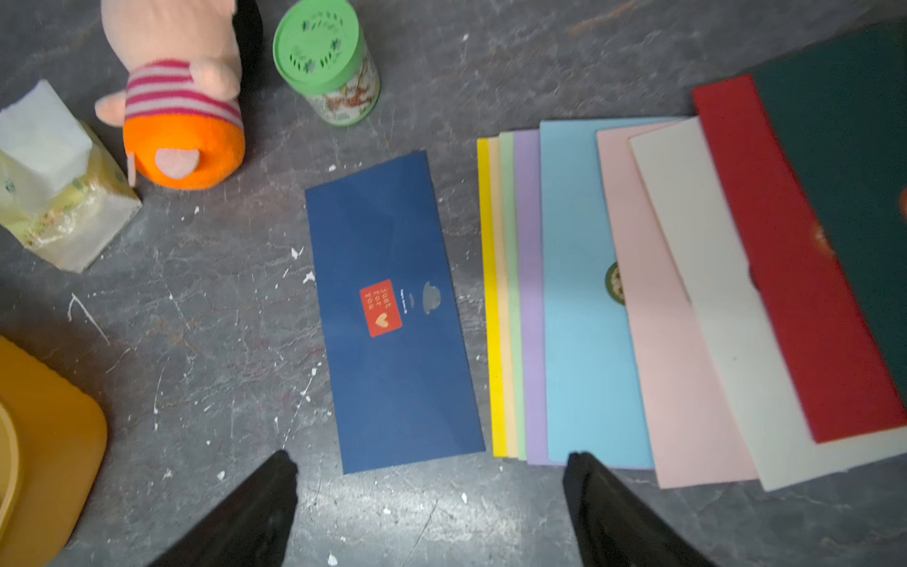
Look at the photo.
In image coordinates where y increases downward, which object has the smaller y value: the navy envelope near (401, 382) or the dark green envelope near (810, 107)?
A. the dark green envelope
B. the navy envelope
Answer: A
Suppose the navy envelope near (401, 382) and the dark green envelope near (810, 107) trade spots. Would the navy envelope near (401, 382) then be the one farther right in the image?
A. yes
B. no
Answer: A
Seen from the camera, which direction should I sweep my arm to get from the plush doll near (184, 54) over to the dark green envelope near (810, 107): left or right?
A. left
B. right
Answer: B
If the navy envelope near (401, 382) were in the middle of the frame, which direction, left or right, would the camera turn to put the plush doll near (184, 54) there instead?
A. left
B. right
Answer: A
